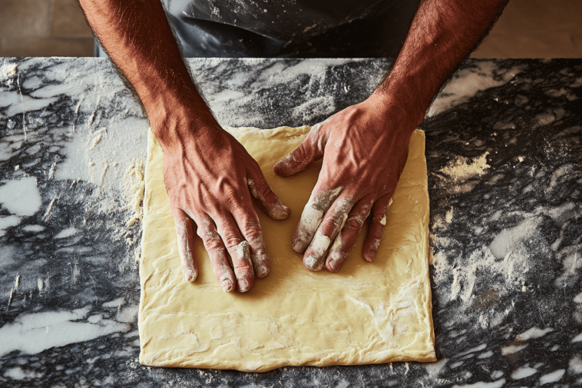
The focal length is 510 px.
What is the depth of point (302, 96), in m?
0.71
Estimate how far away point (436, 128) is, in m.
0.69
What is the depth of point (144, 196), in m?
0.63
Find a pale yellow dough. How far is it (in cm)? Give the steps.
Position in the image: (290, 290)
Edges: (143, 292), (427, 273)
Span in the image = sqrt((427 - 143)^2 + (292 - 273)^2) = 285 px
Physical span: about 32.0 cm
Depth = focal length * physical span / span in the image = 510 * 32.0 / 285 = 57.3 cm
